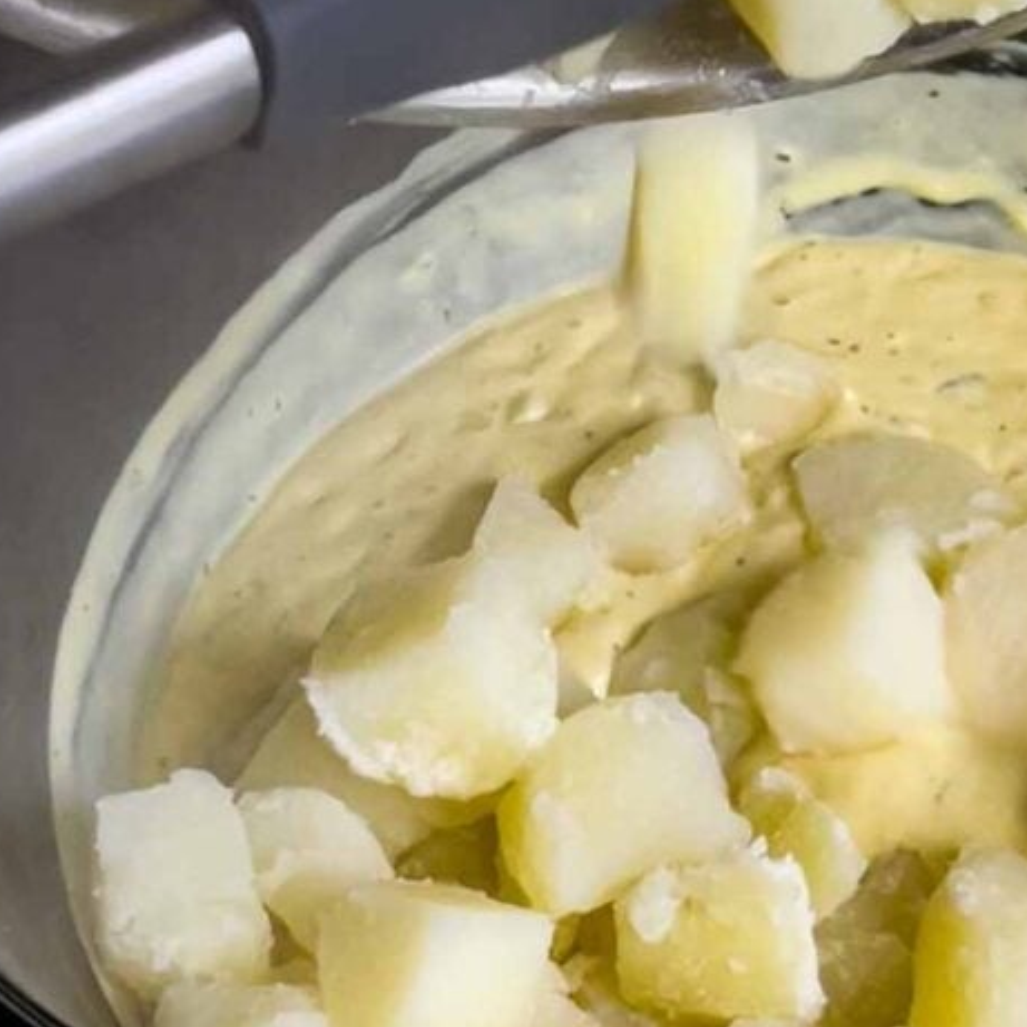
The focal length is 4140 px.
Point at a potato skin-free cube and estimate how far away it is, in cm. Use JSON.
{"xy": [615, 803], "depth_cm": 54.7}
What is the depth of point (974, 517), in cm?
61.2
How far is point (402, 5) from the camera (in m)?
0.407
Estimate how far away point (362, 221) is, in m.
0.643
